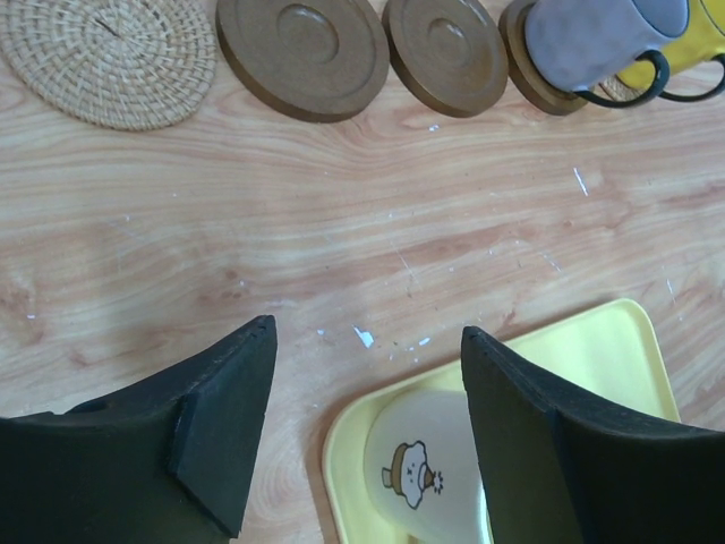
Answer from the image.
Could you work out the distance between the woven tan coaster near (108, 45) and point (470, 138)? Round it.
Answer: 24 cm or so.
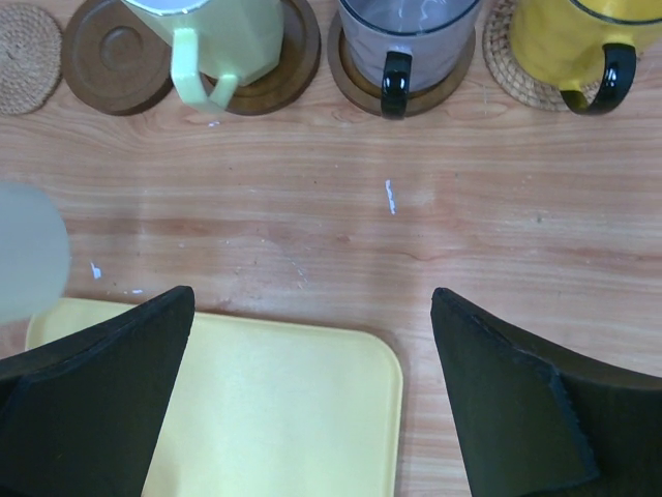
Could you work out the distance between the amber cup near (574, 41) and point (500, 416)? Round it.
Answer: 23 cm or so.
